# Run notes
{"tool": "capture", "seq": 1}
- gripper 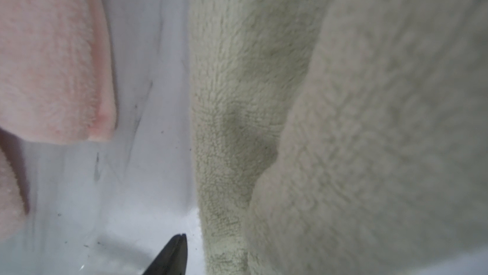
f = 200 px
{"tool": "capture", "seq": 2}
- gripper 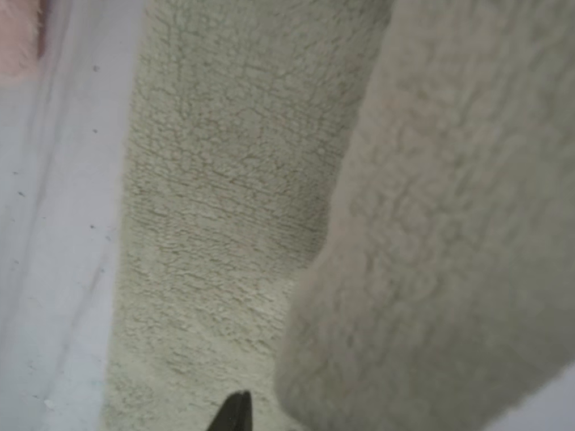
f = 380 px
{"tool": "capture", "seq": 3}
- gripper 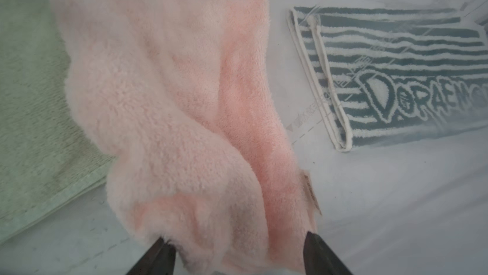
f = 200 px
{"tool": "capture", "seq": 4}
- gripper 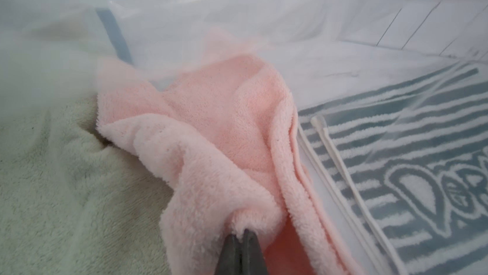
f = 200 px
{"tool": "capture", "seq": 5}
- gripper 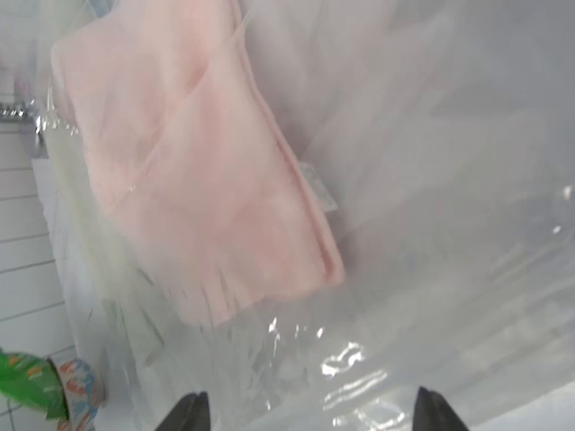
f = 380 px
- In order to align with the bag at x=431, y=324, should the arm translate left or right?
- Right
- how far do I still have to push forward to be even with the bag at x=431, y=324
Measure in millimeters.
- 83 millimetres
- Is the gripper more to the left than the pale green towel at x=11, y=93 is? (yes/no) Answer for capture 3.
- No
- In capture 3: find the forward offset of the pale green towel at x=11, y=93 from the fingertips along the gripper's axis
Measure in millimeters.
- 69 millimetres
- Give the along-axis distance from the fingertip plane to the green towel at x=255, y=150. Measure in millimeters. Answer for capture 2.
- 37 millimetres
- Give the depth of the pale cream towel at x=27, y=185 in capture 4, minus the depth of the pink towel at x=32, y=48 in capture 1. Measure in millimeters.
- 93 millimetres
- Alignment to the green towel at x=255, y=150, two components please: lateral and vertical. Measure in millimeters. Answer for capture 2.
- 18 millimetres to the left and 51 millimetres up
